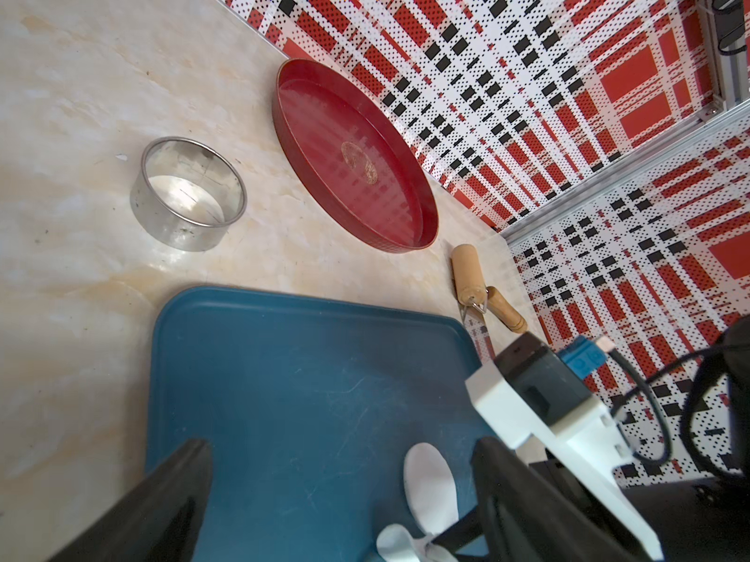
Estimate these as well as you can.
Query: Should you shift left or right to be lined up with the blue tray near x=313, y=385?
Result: Left
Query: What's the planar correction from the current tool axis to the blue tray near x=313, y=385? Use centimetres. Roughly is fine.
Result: Left 2 centimeters and down 9 centimeters
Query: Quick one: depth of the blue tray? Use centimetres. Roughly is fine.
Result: 24 centimeters
